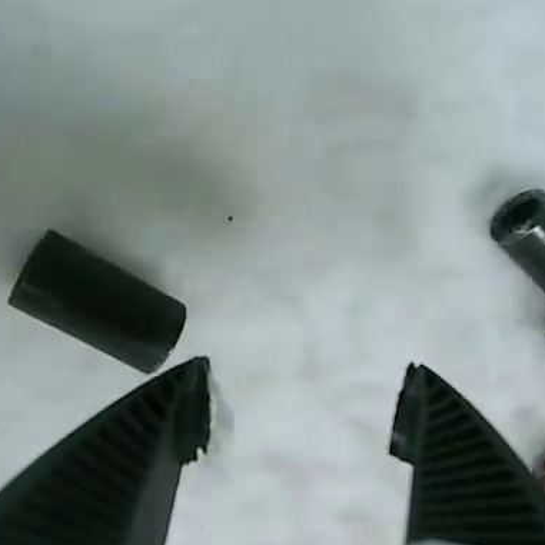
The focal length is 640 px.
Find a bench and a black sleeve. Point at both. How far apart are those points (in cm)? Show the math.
Bench: at (249, 102), depth: about 14.6 cm
Black sleeve: at (99, 302), depth: about 12.7 cm
Difference across the image: about 5.3 cm
Depth difference = 14.6 - 12.7 = 1.9 cm
Distance = sqrt(difference across the image^2 + depth difference^2) = sqrt(5.3^2 + 1.9^2) = 5.6 cm
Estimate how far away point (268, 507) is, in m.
0.161
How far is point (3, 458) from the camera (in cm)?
13.9
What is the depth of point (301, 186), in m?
0.153
